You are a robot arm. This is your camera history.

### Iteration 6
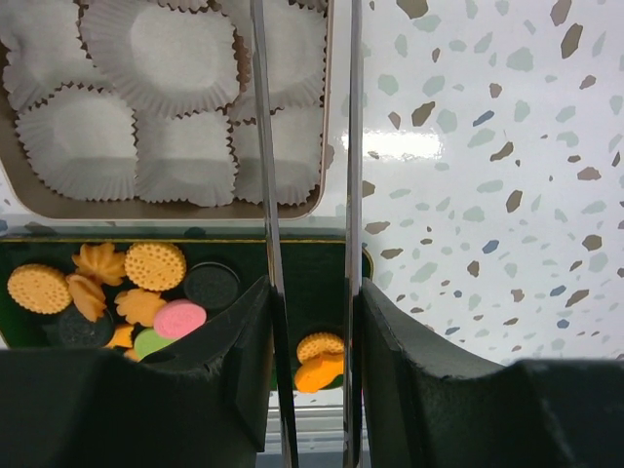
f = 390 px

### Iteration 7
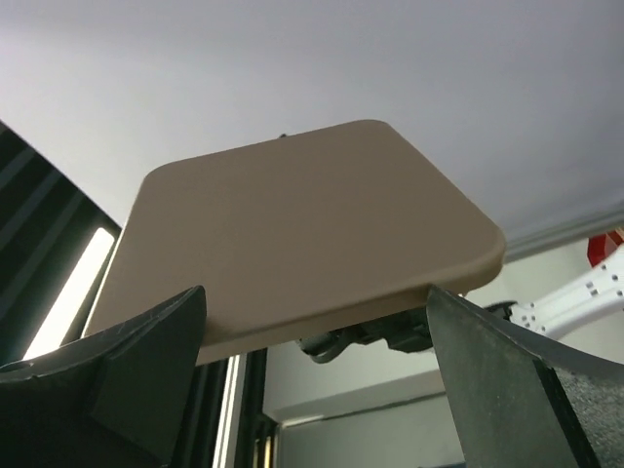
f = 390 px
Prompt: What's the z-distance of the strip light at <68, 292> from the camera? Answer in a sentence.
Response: The depth is 164.7 cm.

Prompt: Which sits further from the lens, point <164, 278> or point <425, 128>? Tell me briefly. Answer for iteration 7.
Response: point <425, 128>

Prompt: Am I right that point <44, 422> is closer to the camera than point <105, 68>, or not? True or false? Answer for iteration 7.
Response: true

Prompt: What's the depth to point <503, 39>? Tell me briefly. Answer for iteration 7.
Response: 52.4 cm or so.

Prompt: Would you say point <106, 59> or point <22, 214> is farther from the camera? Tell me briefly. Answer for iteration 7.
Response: Point <22, 214>, I'd say.

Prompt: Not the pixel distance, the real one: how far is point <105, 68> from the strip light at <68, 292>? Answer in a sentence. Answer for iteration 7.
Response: I get 143.5 cm.

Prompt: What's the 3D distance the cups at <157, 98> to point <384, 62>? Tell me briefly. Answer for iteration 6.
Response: ~14.7 cm

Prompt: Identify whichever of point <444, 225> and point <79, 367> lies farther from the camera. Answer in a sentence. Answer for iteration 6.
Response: Point <444, 225> is farther.

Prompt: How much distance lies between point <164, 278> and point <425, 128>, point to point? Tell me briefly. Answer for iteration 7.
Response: Straight line: 54.3 cm.

